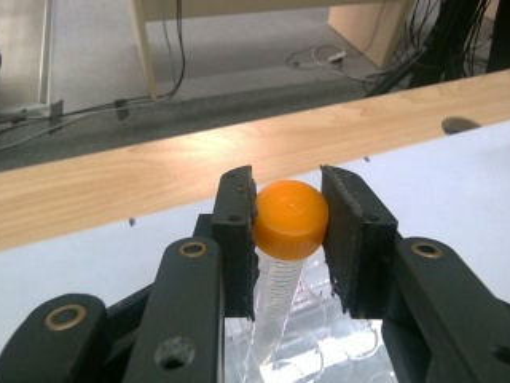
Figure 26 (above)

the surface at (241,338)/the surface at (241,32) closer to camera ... surface at (241,338)
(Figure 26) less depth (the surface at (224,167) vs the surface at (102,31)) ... surface at (224,167)
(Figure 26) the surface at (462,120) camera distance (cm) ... 39
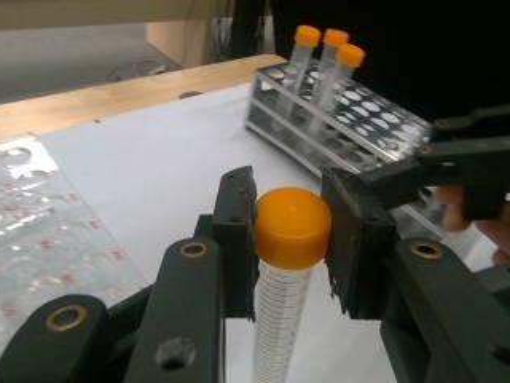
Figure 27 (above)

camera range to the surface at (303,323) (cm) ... 24
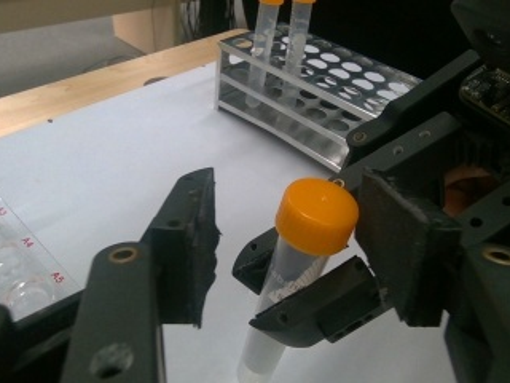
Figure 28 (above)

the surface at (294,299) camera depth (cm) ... 11
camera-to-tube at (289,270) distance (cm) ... 10
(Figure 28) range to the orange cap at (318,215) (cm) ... 9
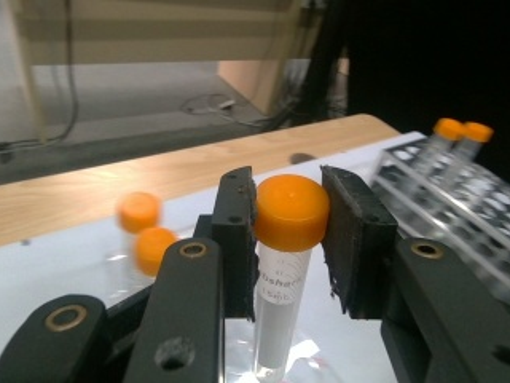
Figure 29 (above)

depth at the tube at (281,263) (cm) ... 9
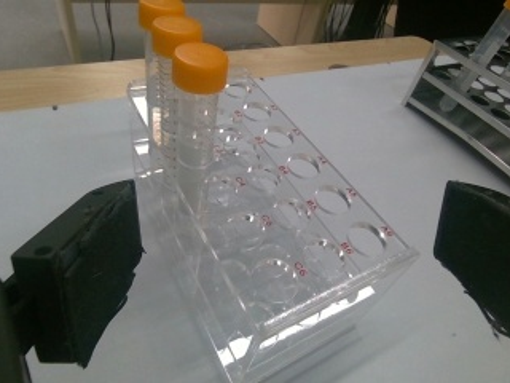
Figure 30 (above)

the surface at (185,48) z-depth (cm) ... 13
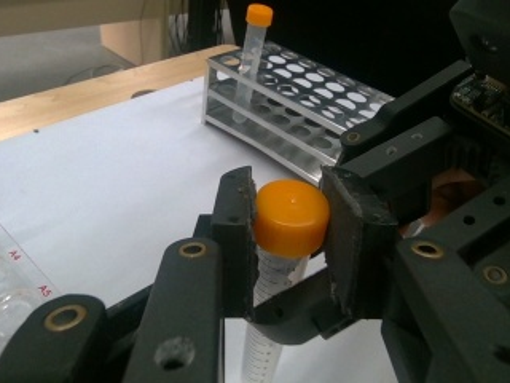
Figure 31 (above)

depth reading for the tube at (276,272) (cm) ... 9
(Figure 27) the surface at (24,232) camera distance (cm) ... 17
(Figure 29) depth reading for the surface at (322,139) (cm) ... 56
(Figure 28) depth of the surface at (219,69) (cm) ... 34
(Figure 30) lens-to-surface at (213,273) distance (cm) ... 14
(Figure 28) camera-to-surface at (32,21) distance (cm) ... 126
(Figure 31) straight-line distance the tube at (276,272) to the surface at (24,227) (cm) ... 22
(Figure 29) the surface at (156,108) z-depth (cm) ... 185
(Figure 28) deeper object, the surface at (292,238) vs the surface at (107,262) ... surface at (292,238)
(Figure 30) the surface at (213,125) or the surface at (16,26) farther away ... surface at (16,26)
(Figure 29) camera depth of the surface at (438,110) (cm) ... 119
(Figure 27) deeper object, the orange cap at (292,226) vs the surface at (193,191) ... surface at (193,191)
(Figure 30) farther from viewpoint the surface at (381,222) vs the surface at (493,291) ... surface at (381,222)
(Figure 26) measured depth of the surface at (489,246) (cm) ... 25
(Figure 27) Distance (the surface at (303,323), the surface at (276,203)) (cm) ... 18
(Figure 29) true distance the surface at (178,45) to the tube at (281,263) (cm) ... 156
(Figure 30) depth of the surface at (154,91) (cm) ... 18
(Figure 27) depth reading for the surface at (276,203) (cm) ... 9
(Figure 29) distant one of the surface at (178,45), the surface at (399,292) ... surface at (178,45)
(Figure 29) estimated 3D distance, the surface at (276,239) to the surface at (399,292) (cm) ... 3
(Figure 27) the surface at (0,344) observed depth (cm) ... 13
